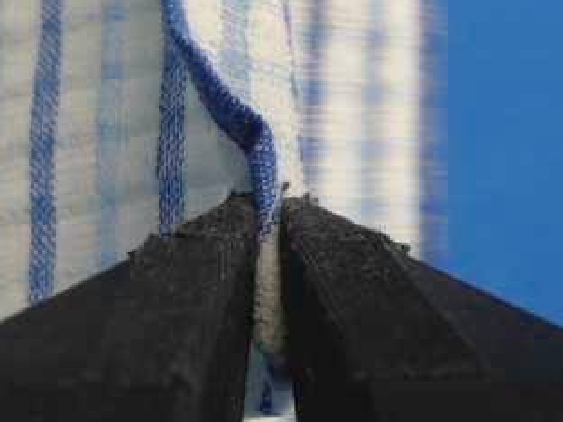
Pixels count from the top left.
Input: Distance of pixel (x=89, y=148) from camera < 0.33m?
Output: yes
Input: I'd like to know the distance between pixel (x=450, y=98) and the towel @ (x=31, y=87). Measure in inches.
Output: They're about 3.8in apart.
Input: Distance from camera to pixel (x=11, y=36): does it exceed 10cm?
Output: yes
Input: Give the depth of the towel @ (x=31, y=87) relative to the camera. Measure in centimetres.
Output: Depth: 23.3cm.
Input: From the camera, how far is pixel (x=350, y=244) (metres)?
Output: About 0.127m.
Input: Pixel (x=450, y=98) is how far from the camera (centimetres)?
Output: Close to 26.9cm.
